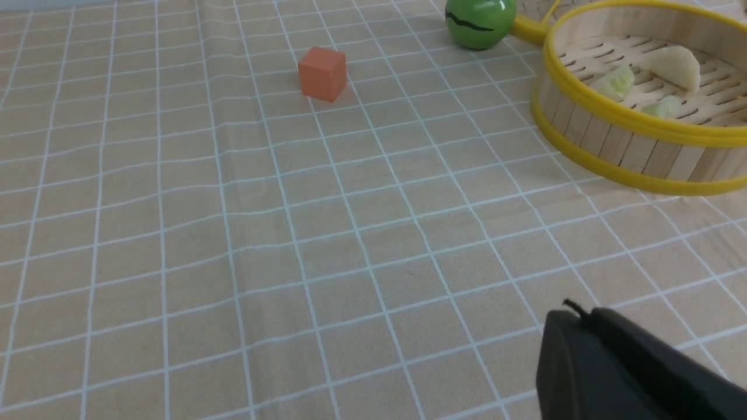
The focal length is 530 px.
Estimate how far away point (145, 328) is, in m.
0.345
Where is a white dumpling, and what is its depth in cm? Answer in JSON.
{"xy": [670, 62], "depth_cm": 49.1}
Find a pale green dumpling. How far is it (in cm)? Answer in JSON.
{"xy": [613, 85], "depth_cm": 48.1}
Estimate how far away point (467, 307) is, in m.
0.363
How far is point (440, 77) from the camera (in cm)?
56.5
